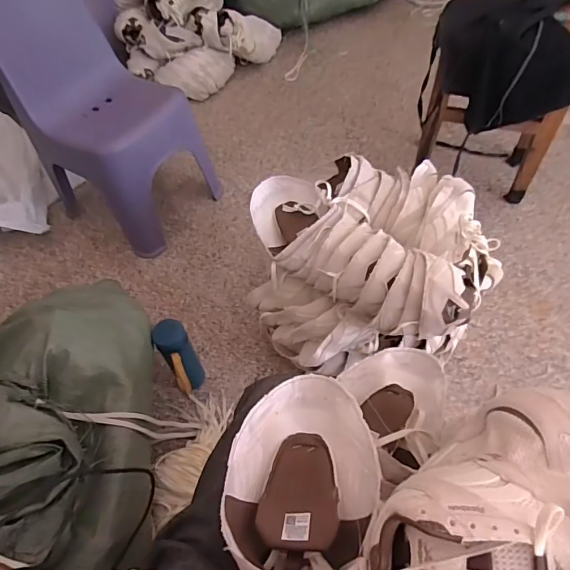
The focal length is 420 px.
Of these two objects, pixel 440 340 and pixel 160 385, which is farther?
pixel 160 385

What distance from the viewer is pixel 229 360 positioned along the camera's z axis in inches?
38.79

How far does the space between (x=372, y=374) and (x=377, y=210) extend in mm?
341

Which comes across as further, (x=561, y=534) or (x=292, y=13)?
(x=292, y=13)

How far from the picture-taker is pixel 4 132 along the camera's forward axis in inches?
47.64

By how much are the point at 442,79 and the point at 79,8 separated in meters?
0.860

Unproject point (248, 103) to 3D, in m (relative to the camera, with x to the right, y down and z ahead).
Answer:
(-0.134, -0.651, 1.585)

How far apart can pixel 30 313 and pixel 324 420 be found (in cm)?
52.7

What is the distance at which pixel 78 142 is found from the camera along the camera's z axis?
43.23 inches

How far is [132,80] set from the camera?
1.127 m

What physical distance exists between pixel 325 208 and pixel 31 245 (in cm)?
87.2

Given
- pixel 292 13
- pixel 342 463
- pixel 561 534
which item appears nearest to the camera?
pixel 561 534

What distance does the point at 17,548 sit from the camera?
50.4 cm

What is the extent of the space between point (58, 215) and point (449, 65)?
1.091 meters

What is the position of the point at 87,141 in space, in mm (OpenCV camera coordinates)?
(-512, -367, 1110)

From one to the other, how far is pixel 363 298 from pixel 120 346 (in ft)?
1.356

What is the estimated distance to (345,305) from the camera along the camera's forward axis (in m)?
0.771

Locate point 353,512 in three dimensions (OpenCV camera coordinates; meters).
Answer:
(0.065, 0.215, 0.382)

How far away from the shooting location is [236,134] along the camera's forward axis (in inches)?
57.19

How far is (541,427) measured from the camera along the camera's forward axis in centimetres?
34.8

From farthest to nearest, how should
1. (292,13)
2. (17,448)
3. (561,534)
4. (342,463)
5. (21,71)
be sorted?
1. (292,13)
2. (21,71)
3. (17,448)
4. (342,463)
5. (561,534)

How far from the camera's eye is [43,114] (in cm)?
102.2
